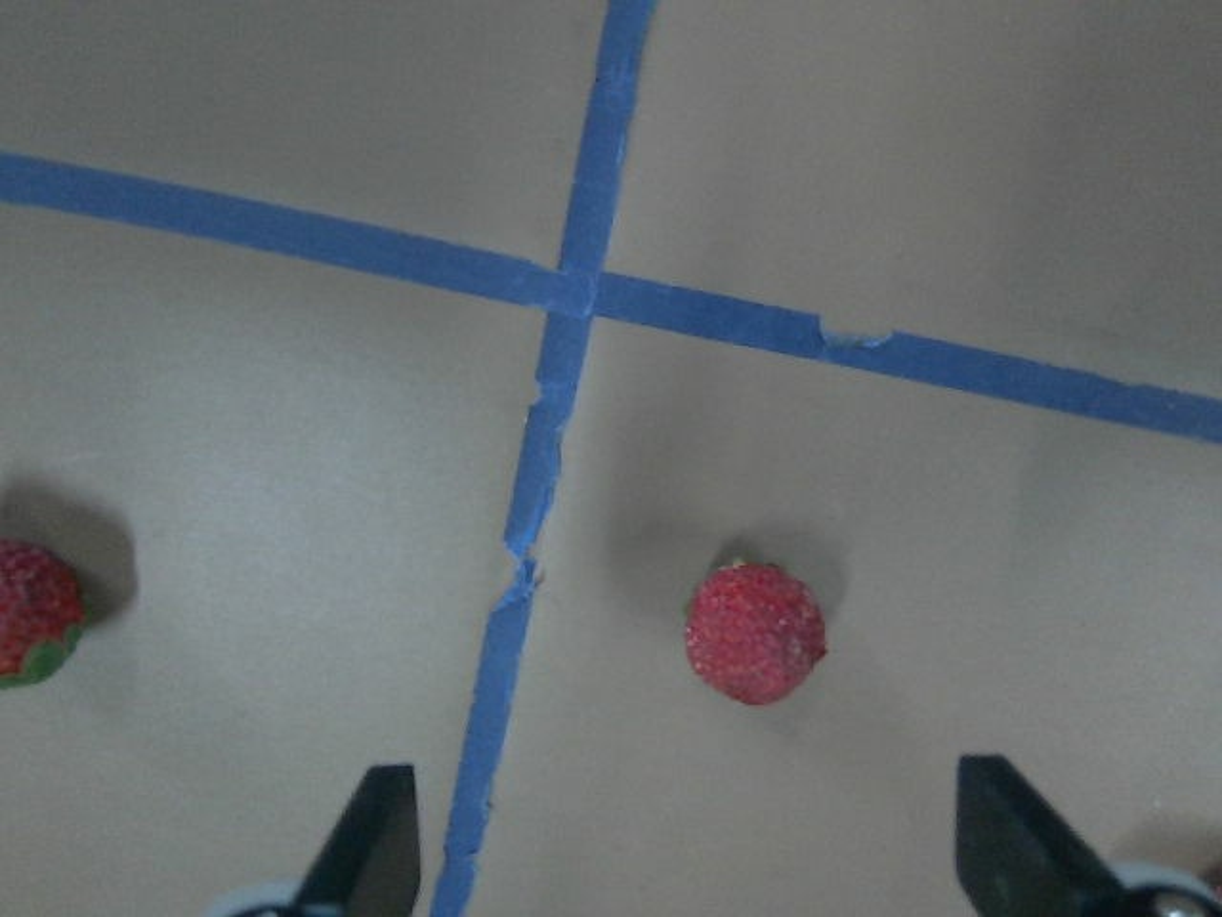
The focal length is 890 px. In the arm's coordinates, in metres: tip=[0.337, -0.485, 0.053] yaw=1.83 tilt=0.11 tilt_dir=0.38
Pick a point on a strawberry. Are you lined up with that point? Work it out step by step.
Strawberry: pixel (757, 640)
Spot straight below the gripper: (662, 651)
Error right in the picture ~ 0.018 m
Error up in the picture ~ 0.016 m
Picture right, in the arm's axes = (cos(yaw), sin(yaw)) = (cos(1.83), sin(1.83)) = (-0.256, 0.967)
Picture up, in the arm's axes = (-sin(yaw), cos(yaw)) = (-0.967, -0.256)
Move = error right * picture right + error up * picture up = 0.018 * (-0.256, 0.967) + 0.016 * (-0.967, -0.256) = (-0.020, 0.013) m
Target = tip + move = (0.337, -0.485) + (-0.020, 0.013) = (0.317, -0.472) m
Length of the move = sqrt((-0.020)**2 + 0.013**2) = 0.024 m
Lined up (within 0.02 m)? 0.024 >= 0.02, so no
